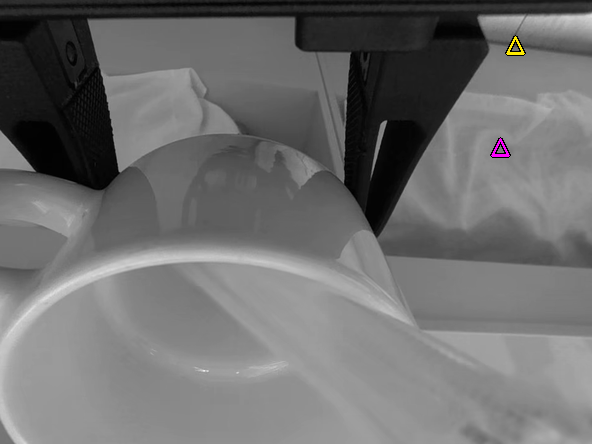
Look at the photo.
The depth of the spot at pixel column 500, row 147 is 83.3 cm.
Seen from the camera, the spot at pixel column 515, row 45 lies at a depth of 112.6 cm.
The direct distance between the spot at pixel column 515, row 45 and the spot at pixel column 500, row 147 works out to 47.6 cm.
